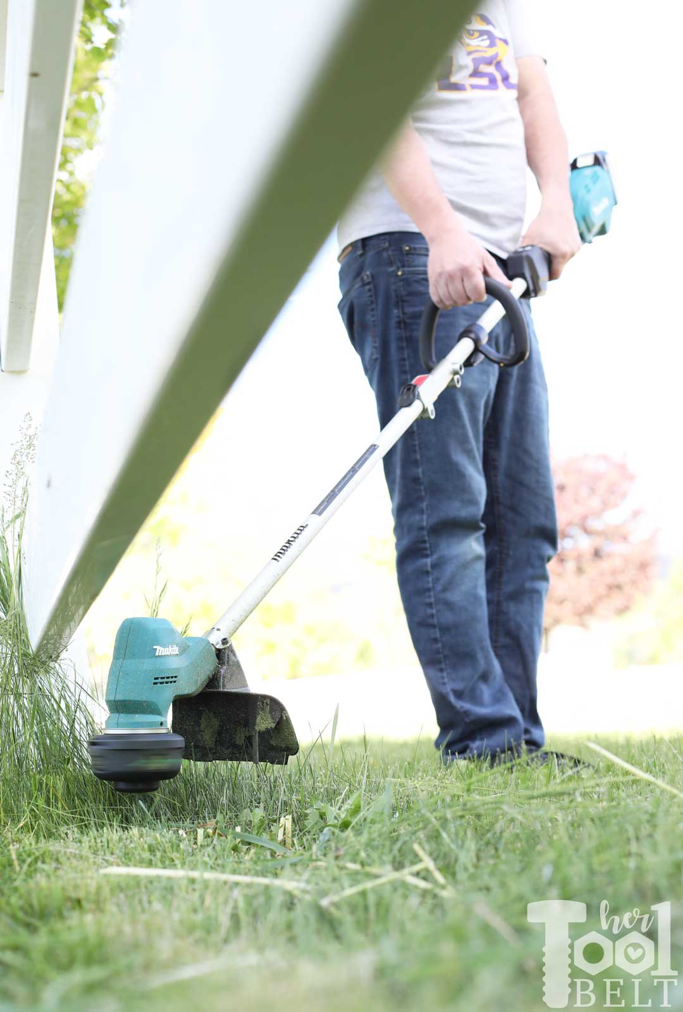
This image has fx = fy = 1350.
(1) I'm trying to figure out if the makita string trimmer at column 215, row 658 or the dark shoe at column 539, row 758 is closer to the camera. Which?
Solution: the makita string trimmer
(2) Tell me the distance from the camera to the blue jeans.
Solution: 275 centimeters
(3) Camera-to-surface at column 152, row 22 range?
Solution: 146 centimeters
